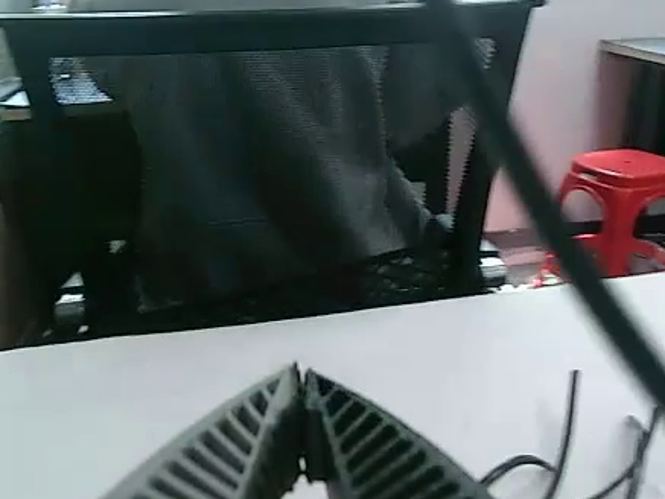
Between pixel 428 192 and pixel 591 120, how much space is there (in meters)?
1.838

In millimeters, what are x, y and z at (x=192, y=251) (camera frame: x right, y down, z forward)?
(-151, 3, 745)

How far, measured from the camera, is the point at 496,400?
1.241 feet

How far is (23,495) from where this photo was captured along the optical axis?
1.166 feet

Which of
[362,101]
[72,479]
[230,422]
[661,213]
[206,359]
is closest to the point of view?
[230,422]

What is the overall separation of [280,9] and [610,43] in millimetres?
2052

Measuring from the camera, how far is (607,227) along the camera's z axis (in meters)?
2.096

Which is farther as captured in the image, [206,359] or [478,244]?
[478,244]

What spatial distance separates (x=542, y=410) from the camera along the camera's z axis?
0.367 m

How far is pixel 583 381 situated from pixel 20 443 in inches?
12.69

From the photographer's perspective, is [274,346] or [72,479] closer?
[72,479]

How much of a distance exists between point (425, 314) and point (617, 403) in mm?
148

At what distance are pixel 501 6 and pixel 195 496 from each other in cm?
66.1

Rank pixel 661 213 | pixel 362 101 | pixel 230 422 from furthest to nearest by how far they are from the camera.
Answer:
pixel 661 213, pixel 362 101, pixel 230 422

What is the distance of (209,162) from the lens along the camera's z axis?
0.701m

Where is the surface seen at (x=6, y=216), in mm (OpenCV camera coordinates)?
(-694, -70, 1483)

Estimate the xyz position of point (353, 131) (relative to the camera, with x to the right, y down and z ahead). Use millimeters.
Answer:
(22, -123, 716)

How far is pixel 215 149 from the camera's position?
696 millimetres

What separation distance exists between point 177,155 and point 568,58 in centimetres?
203.4

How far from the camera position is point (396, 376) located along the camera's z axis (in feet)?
1.350

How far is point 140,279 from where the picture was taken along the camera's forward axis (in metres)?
0.793

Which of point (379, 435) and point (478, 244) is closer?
point (379, 435)

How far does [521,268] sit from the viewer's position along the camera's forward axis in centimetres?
224.3
